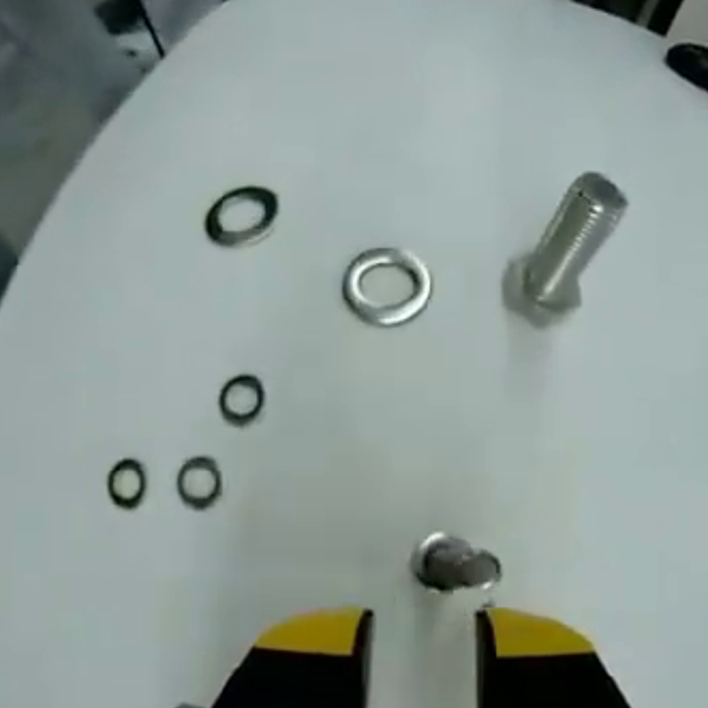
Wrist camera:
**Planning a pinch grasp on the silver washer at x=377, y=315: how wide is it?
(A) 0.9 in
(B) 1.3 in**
(B)

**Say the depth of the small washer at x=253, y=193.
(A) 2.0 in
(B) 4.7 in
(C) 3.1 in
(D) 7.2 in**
(D)

